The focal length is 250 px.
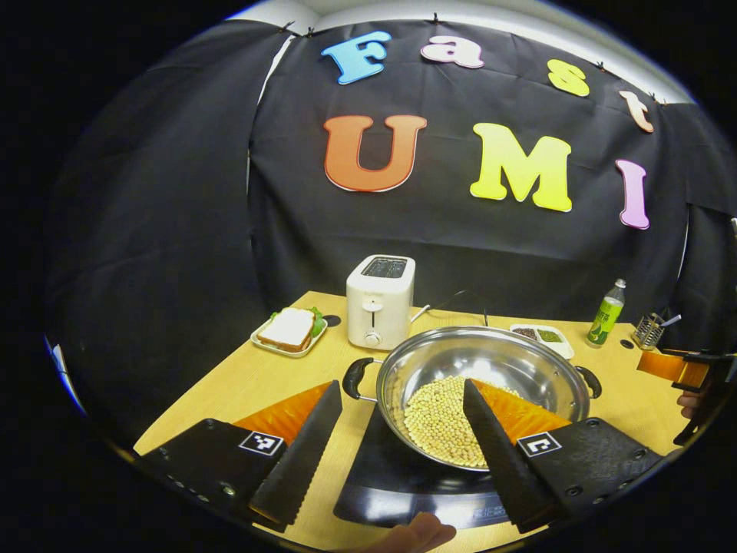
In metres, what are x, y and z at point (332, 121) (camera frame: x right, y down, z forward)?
(-0.132, -0.521, 0.594)

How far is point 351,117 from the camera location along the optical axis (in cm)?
58.3

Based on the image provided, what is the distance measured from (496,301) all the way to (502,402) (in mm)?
646

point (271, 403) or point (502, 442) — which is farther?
point (271, 403)

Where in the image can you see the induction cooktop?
[381, 468]

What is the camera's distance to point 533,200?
0.55m

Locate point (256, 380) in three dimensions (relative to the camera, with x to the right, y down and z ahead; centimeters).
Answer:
(-19.5, 19.2, 34.9)

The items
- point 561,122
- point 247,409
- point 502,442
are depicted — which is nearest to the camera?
point 502,442

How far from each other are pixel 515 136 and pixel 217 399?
3.200ft

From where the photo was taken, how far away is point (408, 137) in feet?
1.90

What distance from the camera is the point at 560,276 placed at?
23.11 inches

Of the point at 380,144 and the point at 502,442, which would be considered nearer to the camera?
the point at 502,442

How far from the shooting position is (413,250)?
2.202ft

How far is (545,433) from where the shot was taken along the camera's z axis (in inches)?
2.16

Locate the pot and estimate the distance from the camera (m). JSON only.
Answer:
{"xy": [471, 353], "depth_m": 0.332}

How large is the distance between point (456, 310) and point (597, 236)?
0.56 m

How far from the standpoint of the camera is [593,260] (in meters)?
0.54

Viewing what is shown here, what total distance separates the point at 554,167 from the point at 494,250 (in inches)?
14.42

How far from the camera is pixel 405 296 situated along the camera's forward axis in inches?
16.54
